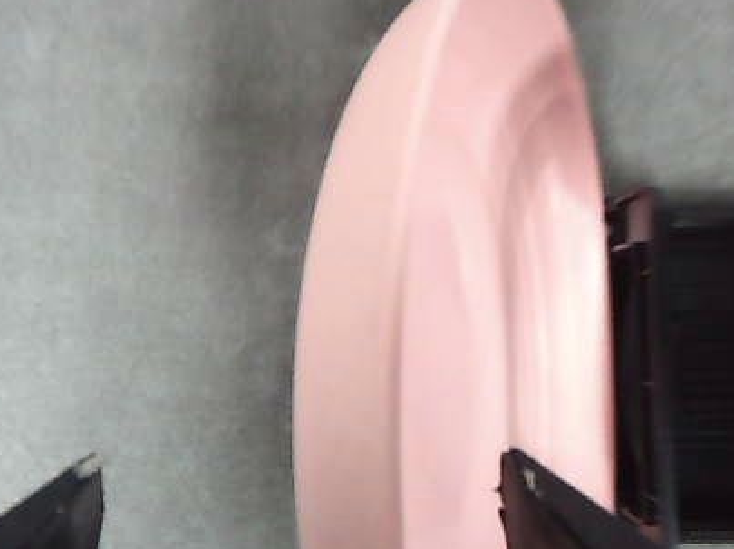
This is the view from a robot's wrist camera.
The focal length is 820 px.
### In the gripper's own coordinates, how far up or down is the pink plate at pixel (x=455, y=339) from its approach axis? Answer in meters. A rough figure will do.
0.03 m down.

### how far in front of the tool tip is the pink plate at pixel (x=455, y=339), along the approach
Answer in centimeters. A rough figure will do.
11 cm.

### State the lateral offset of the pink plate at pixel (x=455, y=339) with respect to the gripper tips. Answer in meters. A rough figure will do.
0.04 m to the right.

